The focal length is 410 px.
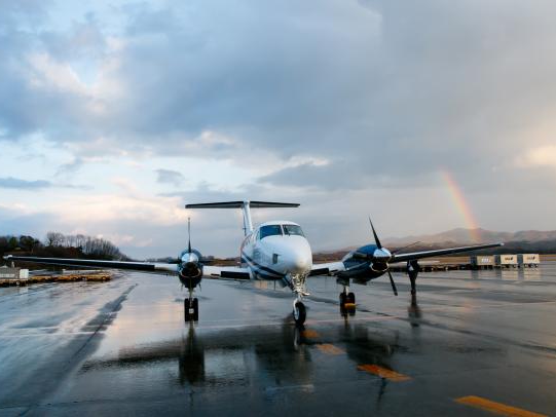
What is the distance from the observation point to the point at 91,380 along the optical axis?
734cm

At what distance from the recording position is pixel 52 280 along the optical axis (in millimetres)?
50836

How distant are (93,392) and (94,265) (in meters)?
10.5

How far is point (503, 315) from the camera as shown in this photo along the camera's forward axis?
1435 centimetres

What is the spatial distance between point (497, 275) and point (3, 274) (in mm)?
52919

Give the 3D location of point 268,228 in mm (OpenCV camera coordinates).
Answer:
(-355, 768, 15620)

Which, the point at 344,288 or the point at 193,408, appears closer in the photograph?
the point at 193,408

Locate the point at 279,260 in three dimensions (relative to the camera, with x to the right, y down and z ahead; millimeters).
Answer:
(29, 1743, 13816)

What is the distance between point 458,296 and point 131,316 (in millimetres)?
15839

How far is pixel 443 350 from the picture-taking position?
9.21 m

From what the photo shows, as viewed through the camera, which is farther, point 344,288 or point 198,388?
point 344,288

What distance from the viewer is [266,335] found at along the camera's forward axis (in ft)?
38.6

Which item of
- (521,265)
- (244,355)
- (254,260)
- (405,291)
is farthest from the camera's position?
(521,265)

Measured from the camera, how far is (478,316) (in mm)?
14235

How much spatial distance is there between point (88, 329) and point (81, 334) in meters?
0.96

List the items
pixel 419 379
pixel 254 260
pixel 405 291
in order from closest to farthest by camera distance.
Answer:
pixel 419 379 < pixel 254 260 < pixel 405 291

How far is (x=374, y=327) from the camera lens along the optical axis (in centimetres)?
1275

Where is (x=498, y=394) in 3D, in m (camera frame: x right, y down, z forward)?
(3.22, 2.73, 6.11)

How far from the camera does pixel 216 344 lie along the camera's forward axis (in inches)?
418

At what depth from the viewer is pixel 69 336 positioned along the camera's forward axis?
1207 centimetres

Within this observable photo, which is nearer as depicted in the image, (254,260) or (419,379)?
(419,379)

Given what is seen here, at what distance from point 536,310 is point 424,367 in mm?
10099

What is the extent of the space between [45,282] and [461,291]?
146ft
